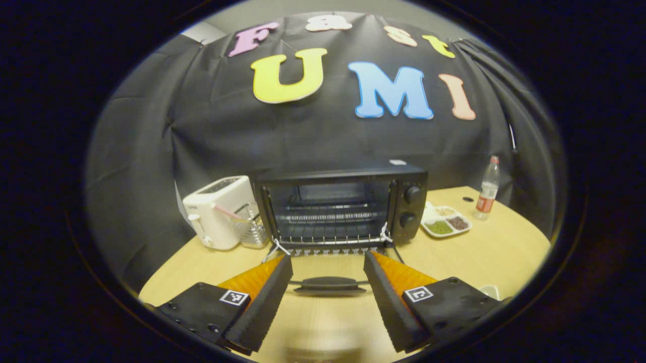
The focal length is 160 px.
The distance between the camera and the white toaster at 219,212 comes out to 33 centimeters.
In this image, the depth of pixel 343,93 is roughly 53 centimeters.
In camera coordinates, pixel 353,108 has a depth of 55 centimeters.
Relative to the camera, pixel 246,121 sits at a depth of 56 centimeters.
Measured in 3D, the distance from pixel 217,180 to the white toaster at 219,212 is 42 centimeters.
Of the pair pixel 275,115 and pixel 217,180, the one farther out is pixel 217,180.
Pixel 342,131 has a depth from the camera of 58 centimeters.
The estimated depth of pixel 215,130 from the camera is 56 centimeters.
